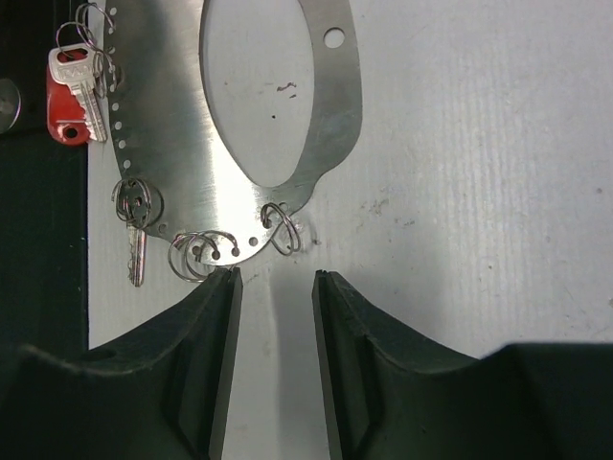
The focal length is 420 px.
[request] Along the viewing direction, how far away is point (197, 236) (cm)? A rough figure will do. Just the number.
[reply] 19
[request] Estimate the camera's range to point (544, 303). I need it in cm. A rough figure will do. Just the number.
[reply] 15
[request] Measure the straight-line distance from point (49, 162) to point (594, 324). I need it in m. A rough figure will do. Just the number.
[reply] 0.25
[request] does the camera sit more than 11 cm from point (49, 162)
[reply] Yes.
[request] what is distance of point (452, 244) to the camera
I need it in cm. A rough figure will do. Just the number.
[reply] 16
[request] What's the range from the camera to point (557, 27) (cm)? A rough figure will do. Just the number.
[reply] 16
